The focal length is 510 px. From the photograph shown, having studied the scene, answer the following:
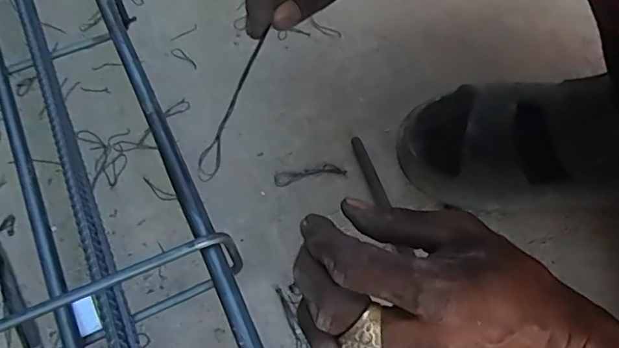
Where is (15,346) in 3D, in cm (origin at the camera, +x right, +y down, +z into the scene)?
(-20.8, 12.2, 35.7)

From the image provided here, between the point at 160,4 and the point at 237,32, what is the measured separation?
92 mm

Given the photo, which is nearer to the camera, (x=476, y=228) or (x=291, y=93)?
(x=476, y=228)

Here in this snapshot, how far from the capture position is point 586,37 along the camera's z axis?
1.670 feet

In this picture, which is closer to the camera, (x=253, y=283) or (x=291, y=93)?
(x=253, y=283)

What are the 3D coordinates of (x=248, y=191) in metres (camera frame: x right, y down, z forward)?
(-0.052, 0.015, 0.426)

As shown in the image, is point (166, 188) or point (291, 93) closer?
point (166, 188)

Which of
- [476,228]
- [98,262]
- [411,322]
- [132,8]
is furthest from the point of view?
[132,8]

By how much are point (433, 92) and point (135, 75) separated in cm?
28.6

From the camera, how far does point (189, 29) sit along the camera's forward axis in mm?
517

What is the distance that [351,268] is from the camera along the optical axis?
203mm

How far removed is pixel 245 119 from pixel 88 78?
162 millimetres

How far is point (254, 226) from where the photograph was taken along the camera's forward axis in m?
0.413

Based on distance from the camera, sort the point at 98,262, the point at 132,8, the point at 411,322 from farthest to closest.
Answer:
the point at 132,8 > the point at 98,262 > the point at 411,322

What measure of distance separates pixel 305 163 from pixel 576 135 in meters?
0.212

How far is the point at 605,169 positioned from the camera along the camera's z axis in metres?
0.379

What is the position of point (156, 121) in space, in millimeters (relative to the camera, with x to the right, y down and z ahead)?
(-87, -30, 289)

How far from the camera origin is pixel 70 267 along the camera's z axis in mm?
394

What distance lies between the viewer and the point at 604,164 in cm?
37.7

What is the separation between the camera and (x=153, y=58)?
0.494 meters

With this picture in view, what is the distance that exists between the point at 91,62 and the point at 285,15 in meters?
0.314

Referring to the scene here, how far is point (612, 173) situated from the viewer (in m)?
0.379

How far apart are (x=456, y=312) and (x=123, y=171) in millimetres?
329
